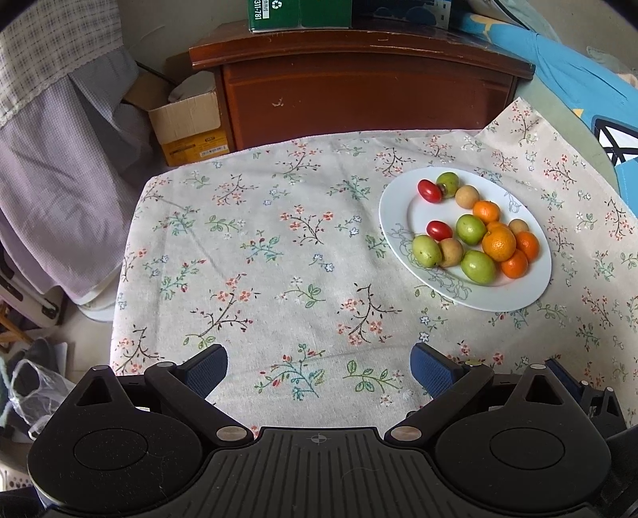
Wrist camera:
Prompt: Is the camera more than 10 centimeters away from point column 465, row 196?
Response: yes

